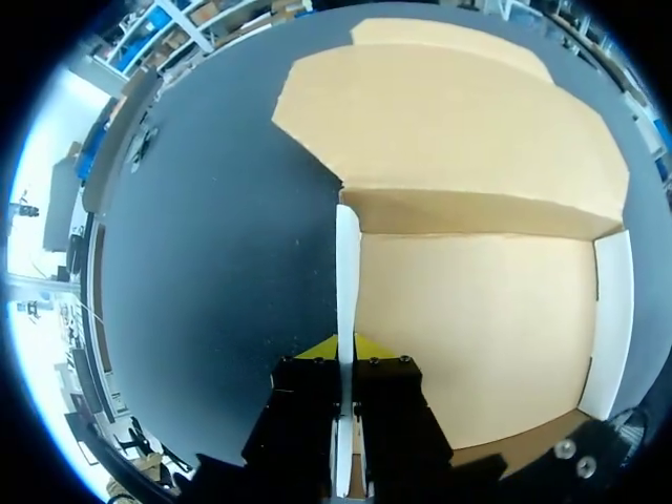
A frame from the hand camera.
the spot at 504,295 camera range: 10.3 cm.
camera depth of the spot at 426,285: 11.3 cm.
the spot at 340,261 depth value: 9.9 cm.
